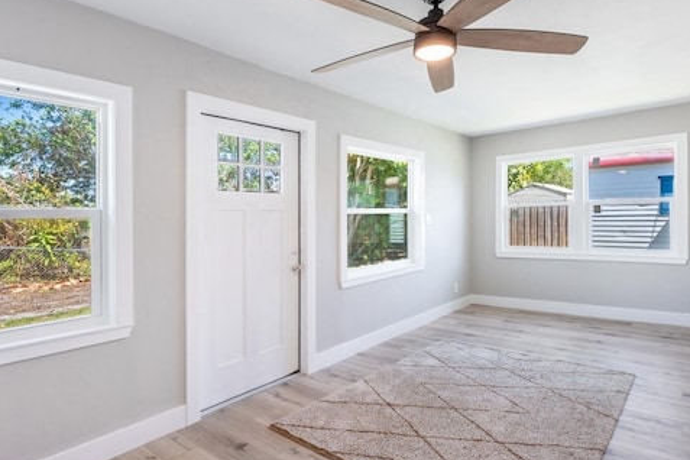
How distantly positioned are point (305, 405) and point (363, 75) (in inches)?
102

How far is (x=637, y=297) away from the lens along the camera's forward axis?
4.80 m

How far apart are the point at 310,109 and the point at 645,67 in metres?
2.74

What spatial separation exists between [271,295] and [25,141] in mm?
1841

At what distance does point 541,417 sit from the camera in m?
2.62

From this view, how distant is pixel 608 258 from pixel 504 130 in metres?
2.10

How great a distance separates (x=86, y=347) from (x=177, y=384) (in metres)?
0.61

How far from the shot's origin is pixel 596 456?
7.11 feet

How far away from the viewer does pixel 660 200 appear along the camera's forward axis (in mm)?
4669

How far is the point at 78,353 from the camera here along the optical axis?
224 cm

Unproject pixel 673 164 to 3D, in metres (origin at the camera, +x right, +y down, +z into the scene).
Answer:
(3.75, -0.75, 4.60)

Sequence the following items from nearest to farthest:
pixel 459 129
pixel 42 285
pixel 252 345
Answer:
1. pixel 42 285
2. pixel 252 345
3. pixel 459 129

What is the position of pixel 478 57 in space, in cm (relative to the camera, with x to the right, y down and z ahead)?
(98, -127, 302)

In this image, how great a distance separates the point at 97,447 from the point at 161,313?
0.76 m

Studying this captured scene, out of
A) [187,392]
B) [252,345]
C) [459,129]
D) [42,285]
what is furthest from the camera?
[459,129]

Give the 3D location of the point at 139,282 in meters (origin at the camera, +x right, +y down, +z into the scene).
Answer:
(-1.21, 0.31, 2.47)

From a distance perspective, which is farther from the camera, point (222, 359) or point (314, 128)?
point (314, 128)

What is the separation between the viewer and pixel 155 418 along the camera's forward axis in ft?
8.30

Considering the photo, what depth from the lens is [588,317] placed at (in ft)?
16.6

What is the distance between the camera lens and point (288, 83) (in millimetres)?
3348

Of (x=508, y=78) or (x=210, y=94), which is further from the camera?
(x=508, y=78)

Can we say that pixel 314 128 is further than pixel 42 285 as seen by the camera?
Yes

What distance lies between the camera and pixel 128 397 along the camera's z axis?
2.42 m
